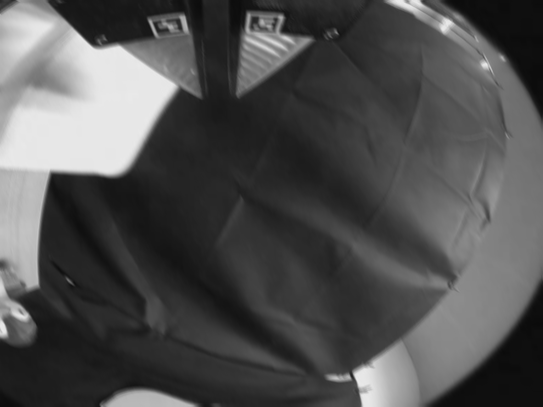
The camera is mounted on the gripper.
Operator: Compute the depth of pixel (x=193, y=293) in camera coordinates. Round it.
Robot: 65 cm
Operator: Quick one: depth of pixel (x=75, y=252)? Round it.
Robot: 57 cm
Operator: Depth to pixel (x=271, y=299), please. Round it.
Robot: 68 cm
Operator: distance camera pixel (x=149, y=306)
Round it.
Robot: 59 cm
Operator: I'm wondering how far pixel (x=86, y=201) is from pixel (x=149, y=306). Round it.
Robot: 47 cm
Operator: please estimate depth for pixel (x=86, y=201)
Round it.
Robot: 62 cm
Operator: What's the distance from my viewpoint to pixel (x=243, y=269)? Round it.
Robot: 66 cm
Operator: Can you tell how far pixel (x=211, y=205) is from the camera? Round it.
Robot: 63 cm
